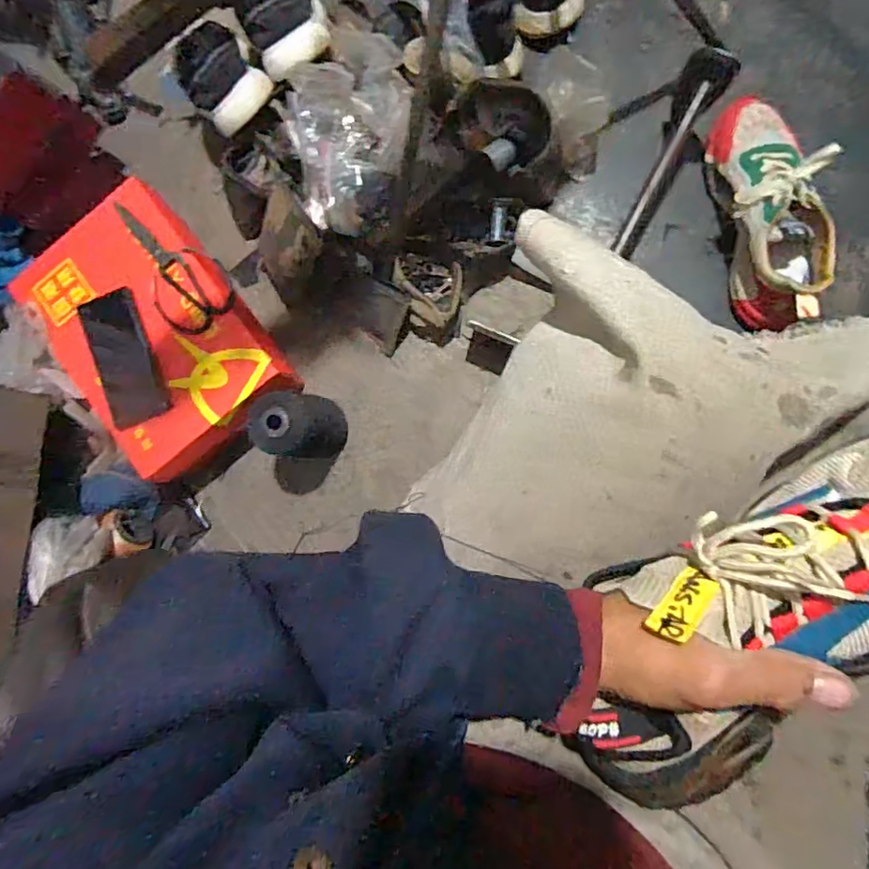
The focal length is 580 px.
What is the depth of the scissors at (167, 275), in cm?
71.8
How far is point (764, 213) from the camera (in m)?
0.668
